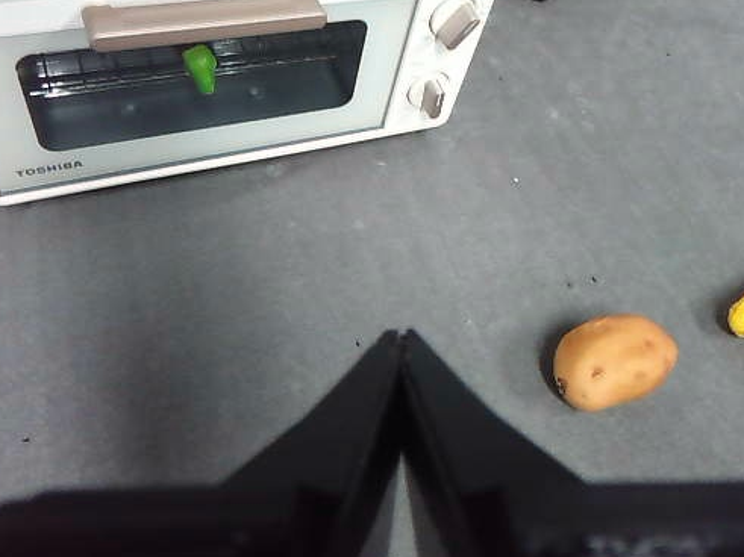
pre-approach gripper alignment for the beige bar handle at x=117, y=28 - 15 centimetres to the left, then 3 centimetres up.
gripper approach offset of the beige bar handle at x=117, y=28 - 28 centimetres.
